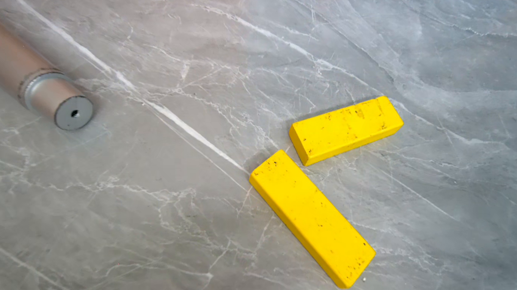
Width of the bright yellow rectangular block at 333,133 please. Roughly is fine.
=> about 0.03 m
